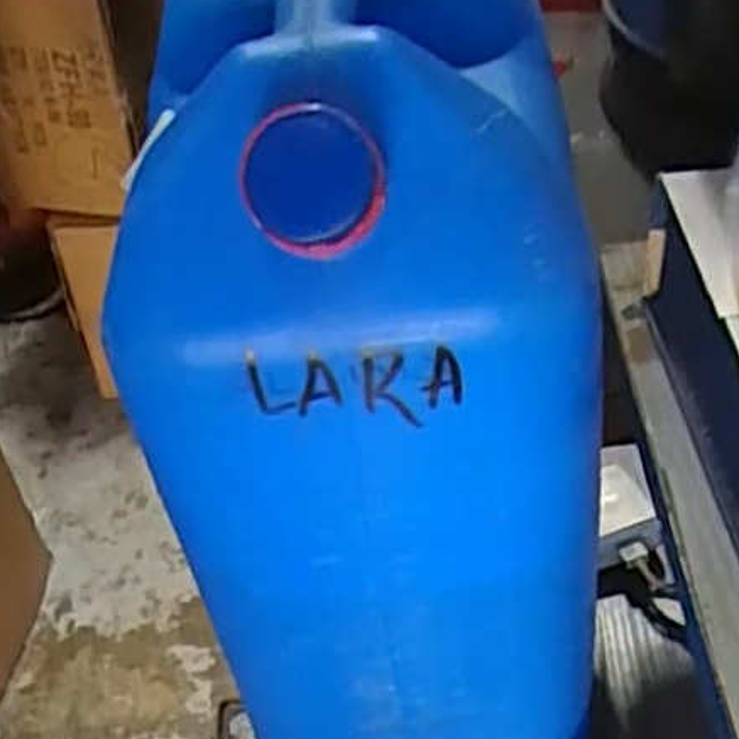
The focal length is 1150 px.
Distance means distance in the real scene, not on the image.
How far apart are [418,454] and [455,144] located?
101 millimetres

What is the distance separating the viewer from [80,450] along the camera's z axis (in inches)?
79.63

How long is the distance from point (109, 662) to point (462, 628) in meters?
1.31

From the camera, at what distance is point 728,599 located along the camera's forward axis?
1.128 ft

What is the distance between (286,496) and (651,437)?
0.13 metres

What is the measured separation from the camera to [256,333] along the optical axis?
0.36 metres

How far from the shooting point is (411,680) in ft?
1.50

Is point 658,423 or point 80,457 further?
point 80,457

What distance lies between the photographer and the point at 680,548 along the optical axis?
0.36 metres

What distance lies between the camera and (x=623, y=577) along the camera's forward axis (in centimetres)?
68.8

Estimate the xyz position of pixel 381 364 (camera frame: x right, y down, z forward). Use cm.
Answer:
(0.4, -0.1, 35.1)

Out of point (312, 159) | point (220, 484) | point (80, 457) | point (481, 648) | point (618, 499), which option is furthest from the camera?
point (80, 457)

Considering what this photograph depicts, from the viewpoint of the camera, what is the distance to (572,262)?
0.36 metres

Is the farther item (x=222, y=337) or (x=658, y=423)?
(x=658, y=423)

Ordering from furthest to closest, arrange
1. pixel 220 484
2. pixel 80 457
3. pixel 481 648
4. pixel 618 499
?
pixel 80 457, pixel 618 499, pixel 481 648, pixel 220 484

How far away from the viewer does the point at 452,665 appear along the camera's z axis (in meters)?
0.45

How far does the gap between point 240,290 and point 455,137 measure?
7.8 cm

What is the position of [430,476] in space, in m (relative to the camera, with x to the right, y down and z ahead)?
(0.020, 0.036, 0.382)

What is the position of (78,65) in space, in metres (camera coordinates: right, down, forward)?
(-0.418, -0.434, 1.685)

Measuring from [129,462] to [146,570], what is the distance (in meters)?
0.27

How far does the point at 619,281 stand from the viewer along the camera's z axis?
1.526 feet

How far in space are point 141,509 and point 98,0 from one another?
0.78 m

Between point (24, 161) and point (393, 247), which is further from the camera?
point (24, 161)
